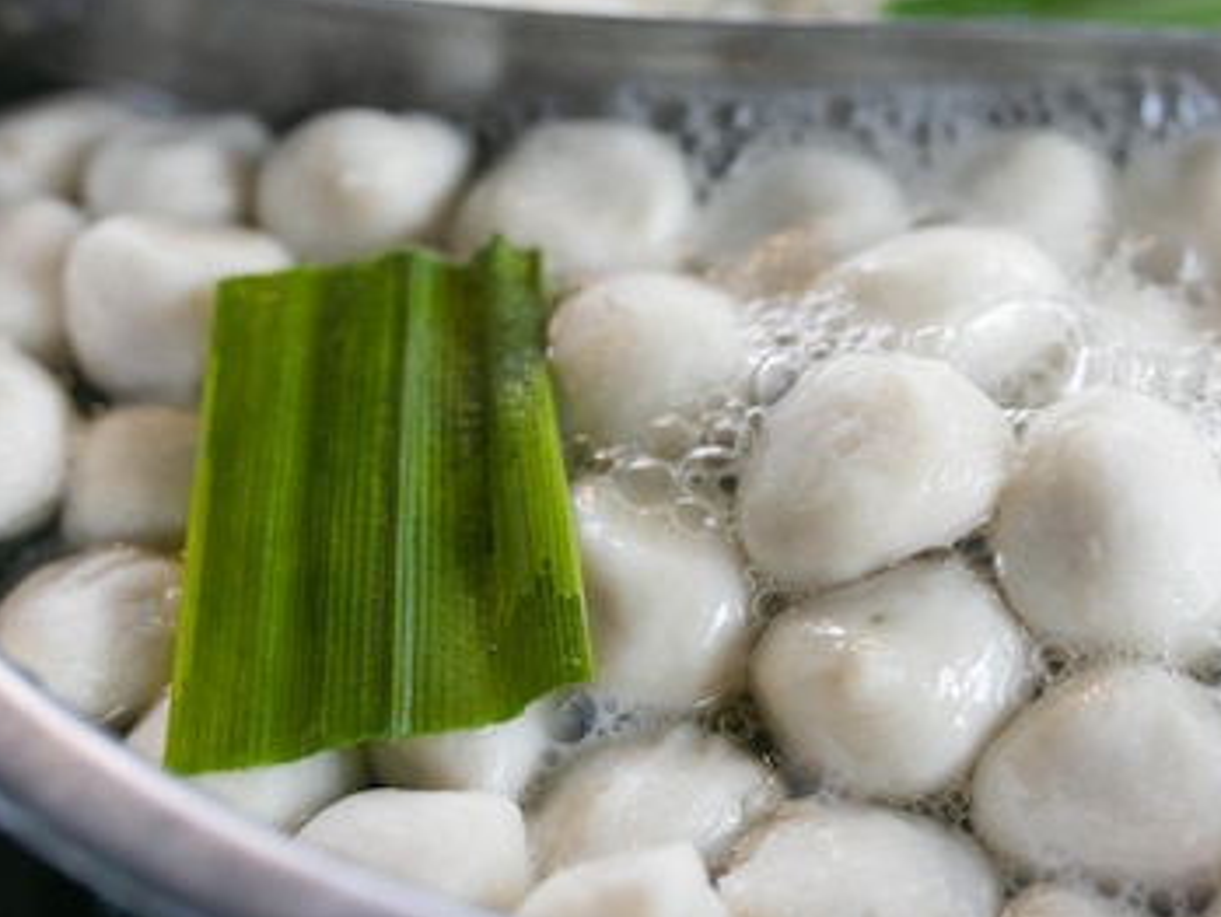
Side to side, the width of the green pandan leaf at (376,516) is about five centimetres.
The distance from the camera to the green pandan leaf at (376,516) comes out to thirty-seven centimetres.
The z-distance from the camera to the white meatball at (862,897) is thirty-four centimetres.
